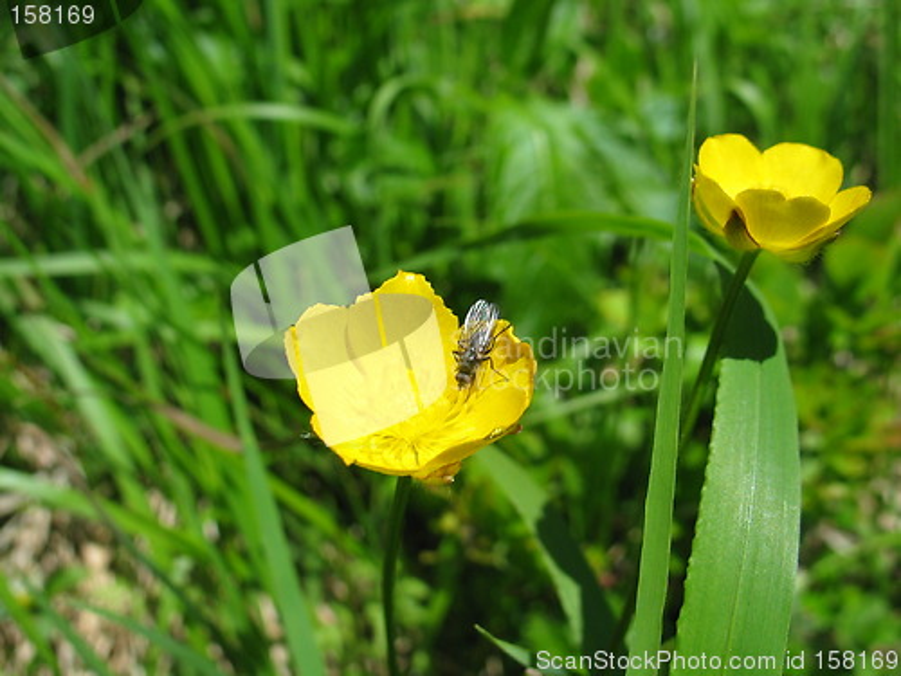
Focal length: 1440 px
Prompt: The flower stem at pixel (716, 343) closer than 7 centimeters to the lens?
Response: no

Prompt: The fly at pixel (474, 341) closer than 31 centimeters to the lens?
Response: yes

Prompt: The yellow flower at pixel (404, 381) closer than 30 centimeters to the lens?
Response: yes

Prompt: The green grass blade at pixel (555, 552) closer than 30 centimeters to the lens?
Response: yes

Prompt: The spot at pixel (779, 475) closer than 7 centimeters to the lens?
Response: no

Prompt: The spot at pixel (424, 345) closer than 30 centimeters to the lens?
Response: yes

